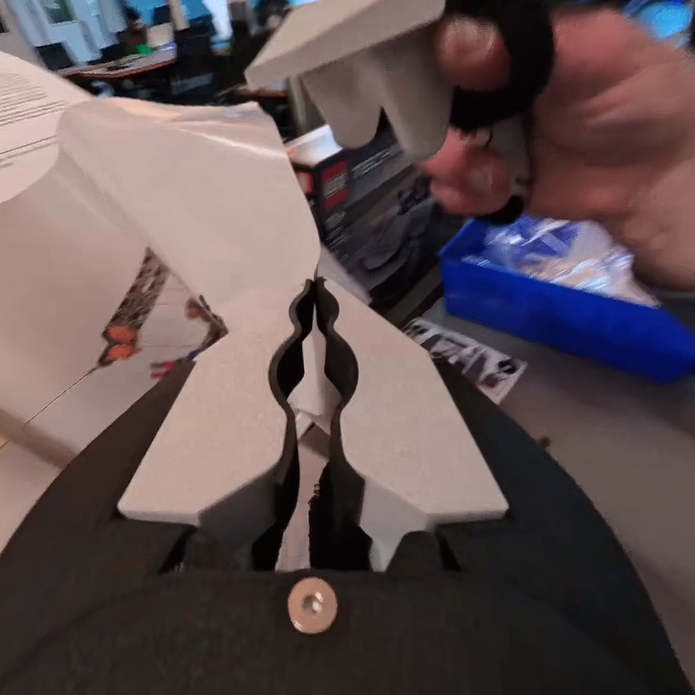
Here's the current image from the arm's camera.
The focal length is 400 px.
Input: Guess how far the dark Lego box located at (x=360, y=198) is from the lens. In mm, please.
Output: 440 mm.
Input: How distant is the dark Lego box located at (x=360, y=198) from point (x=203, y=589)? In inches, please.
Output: 17.2 in.
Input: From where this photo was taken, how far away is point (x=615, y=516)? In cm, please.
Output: 38.6 cm.
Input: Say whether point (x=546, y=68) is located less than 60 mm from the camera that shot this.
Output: No.
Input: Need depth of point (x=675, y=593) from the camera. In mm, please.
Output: 343 mm.
